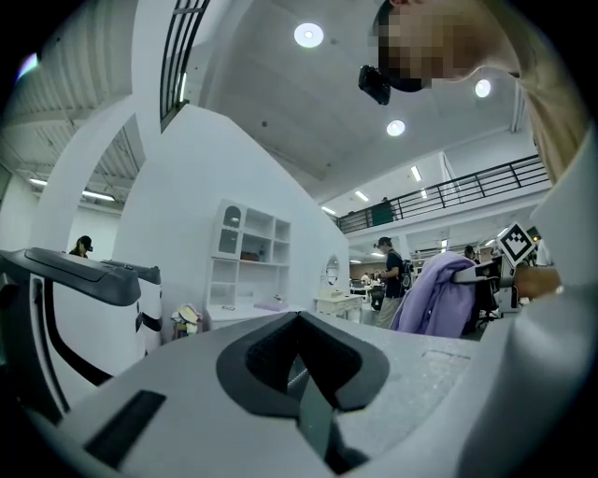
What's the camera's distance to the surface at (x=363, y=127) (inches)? 163.1in
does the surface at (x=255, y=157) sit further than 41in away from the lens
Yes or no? yes
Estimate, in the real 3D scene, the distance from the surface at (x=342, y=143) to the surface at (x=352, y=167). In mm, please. 1183mm
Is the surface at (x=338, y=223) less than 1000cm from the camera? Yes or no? yes
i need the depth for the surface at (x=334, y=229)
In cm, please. 322.5cm
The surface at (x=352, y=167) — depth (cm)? 565.9cm
